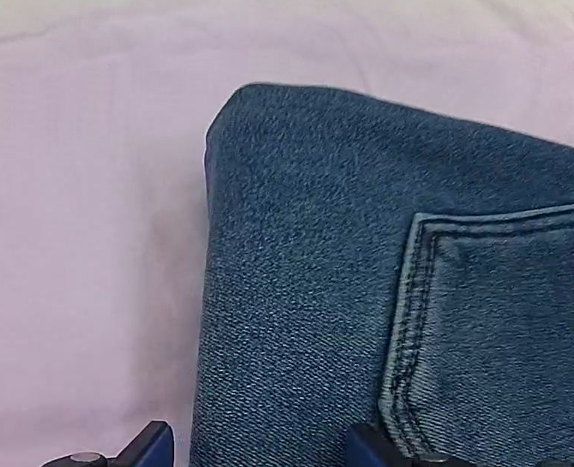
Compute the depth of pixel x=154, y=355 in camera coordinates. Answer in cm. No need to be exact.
~18 centimeters.
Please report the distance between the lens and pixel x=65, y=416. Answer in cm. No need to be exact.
~16 centimeters.
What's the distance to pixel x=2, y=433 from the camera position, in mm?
~154 millimeters.
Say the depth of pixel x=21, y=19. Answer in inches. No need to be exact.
~11 inches.
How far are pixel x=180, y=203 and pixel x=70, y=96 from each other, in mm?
~83 millimeters.
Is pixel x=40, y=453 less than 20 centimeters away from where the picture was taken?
Yes.
